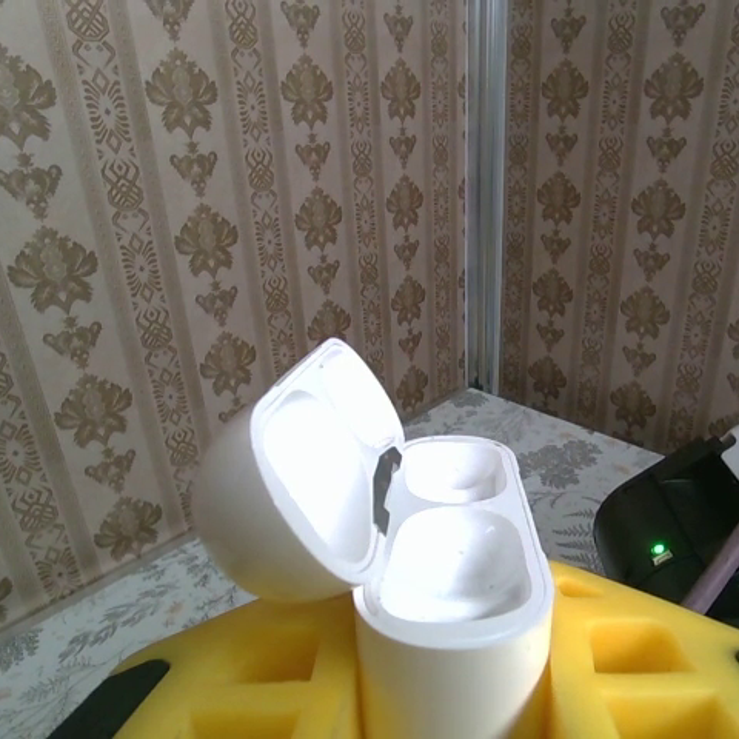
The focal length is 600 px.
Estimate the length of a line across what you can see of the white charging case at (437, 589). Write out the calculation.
Actual size ~ 4.0 cm
Opposite edges: (265, 395), (530, 695)
Size in the image = sqrt((530 - 265)**2 + (695 - 395)**2) = 400 px
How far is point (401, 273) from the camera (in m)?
0.82
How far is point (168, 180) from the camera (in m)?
0.56
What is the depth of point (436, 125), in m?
0.80
